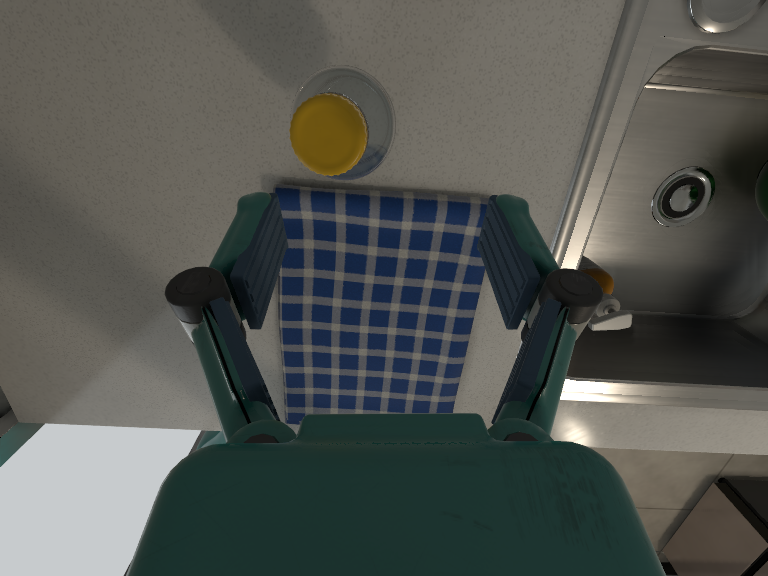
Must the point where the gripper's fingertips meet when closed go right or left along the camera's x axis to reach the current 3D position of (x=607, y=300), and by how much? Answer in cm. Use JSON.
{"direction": "right", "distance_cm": 29.2}

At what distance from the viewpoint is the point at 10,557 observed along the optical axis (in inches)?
21.27

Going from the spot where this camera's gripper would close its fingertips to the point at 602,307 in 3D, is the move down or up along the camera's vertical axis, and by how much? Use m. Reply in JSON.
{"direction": "down", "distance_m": 0.046}

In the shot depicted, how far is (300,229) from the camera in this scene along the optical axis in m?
0.38

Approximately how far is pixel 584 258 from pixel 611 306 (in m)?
0.12

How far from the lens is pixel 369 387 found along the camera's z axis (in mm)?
481

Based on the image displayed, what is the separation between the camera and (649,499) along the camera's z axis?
2082 millimetres

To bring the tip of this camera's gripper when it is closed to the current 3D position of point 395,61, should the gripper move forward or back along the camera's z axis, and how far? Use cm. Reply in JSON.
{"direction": "forward", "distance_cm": 18.5}

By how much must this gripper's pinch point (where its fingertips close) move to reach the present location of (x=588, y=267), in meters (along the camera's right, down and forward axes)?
(0.302, -0.010, 0.402)

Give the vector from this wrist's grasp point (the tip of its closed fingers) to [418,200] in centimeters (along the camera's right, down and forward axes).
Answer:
(3.4, -6.7, 22.9)

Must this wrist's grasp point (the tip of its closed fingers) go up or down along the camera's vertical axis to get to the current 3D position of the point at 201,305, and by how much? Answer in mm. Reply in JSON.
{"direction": "down", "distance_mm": 25}

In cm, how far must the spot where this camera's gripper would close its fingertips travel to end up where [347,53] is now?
25.9

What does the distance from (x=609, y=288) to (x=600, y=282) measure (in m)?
0.01

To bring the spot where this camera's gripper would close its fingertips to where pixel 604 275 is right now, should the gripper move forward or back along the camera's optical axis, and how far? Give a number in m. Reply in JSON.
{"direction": "forward", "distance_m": 0.383}

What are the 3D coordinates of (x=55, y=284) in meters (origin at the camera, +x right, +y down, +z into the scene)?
(-0.369, -0.004, 0.410)

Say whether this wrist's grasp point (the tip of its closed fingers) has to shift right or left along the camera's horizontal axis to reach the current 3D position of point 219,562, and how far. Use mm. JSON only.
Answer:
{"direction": "left", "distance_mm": 20}

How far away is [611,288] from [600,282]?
0.02 metres

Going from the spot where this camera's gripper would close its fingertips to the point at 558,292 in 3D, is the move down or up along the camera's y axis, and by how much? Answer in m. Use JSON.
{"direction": "down", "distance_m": 0.022}

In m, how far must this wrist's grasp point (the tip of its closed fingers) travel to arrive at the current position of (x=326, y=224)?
0.26

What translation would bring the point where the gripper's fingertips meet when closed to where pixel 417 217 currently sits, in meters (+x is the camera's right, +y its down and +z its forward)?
(0.034, -0.051, 0.237)
